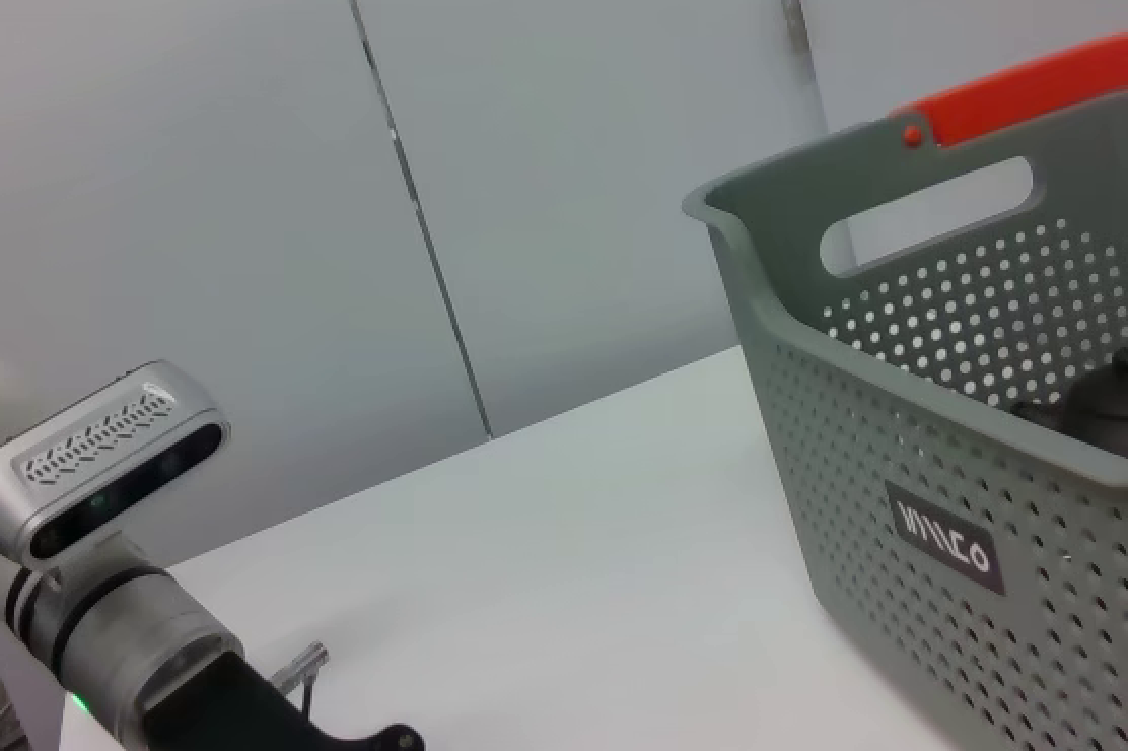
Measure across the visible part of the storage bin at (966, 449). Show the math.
Actual span ≈ 25.4 cm
Edge pixels: (905, 108), (905, 695)
Span in pixels = 695 - 108 = 587 px
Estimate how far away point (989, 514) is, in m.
0.356
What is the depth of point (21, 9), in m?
0.817
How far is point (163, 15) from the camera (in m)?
0.830
